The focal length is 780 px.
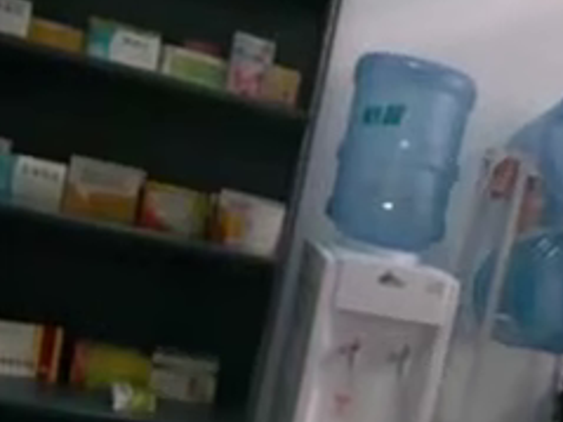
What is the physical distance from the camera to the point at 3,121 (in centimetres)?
182.0

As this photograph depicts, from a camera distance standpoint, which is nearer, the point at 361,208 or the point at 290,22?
the point at 361,208

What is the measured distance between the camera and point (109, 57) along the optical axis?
5.507 ft

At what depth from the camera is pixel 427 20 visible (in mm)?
1859

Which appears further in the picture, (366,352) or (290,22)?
(290,22)

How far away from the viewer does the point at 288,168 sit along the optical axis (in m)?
1.86

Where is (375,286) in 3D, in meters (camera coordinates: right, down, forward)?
(0.188, 0.149, 1.526)

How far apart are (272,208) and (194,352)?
44.1cm

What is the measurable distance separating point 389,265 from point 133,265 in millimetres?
617

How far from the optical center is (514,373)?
6.470 feet

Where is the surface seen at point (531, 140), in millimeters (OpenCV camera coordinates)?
(546, -156, 1662)

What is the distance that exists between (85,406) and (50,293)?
31.2 cm

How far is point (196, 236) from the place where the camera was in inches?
69.32

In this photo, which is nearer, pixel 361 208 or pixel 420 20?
pixel 361 208

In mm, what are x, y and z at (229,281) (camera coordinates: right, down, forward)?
(-114, 167, 1845)

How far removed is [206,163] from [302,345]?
51.0 cm

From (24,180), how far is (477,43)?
3.480 ft

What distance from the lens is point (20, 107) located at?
5.971 feet

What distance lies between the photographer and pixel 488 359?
1962mm

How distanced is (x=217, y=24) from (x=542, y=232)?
86.0cm

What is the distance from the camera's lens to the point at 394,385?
5.190ft
